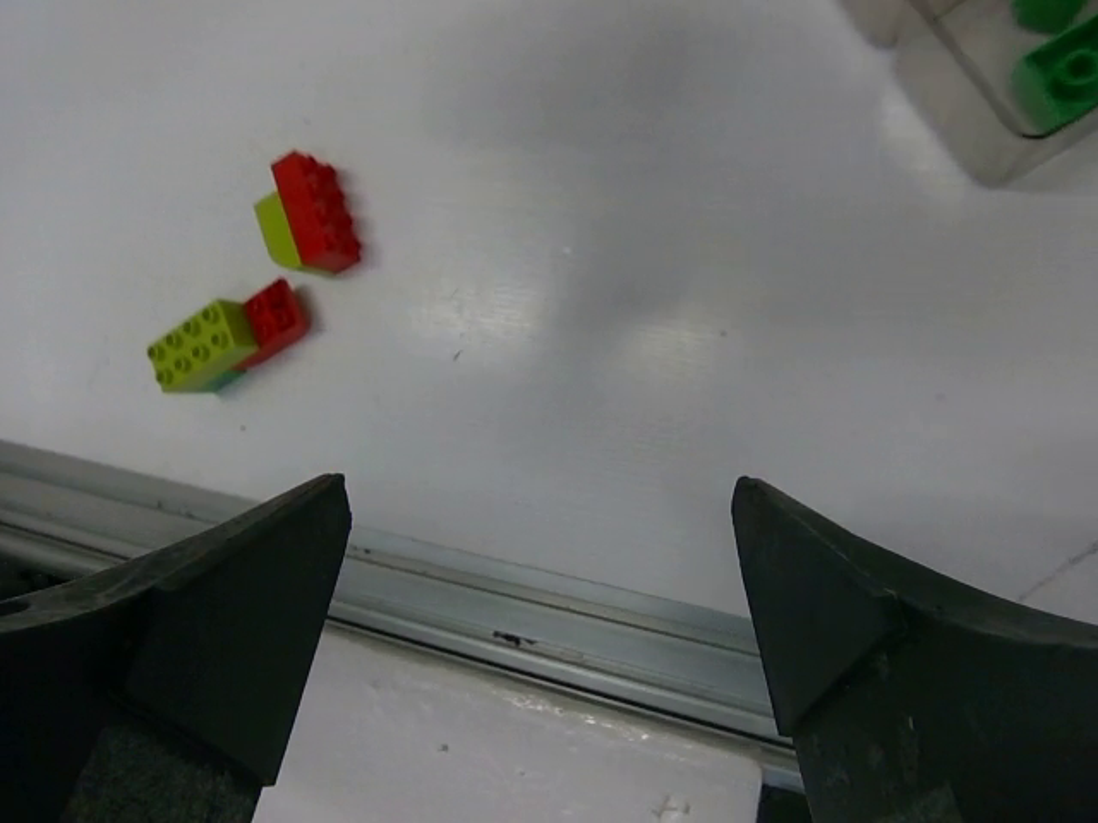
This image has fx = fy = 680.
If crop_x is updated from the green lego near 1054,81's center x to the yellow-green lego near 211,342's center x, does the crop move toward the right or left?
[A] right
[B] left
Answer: [B]
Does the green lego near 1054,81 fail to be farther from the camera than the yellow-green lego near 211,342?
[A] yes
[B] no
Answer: [A]
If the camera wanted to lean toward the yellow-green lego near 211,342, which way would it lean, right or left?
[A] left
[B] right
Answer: [A]
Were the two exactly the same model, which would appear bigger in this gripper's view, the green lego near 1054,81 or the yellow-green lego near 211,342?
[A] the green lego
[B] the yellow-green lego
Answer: [A]
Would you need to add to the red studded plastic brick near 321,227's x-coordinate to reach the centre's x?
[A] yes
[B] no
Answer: [A]
